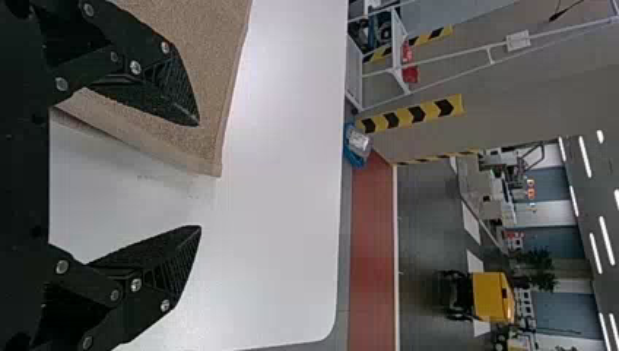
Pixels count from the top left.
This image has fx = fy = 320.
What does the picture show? A sideways view of a black gripper above a white table with a tan cloth on it, with a workshop-like space and a yellow machine in the background.
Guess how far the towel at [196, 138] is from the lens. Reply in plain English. The range from the camera to the towel at [196, 138] is 0.31 metres.
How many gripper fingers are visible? There are two gripper fingers visible.
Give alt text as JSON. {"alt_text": "Black gripper over a white table with a tan cloth, in a large indoor workspace seen sideways."}
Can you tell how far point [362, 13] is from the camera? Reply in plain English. From where the picture was taken, point [362, 13] is about 2.88 metres away.
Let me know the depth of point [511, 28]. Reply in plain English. Point [511, 28] lies at roughly 2.06 metres from the camera.
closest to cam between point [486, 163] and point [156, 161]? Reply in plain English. In the comparison between point [486, 163] and point [156, 161], the closer to the camera is point [156, 161].
